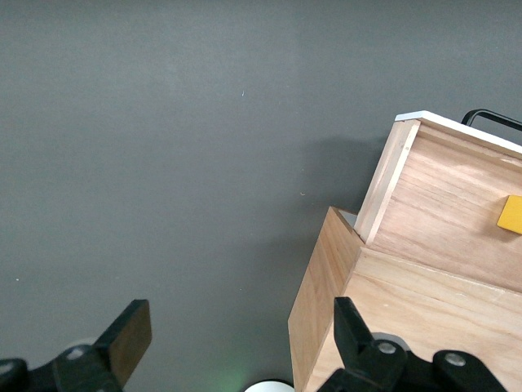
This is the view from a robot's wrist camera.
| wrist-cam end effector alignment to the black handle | right by 30.9 cm / up by 15.4 cm |
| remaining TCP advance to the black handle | 27.5 cm |
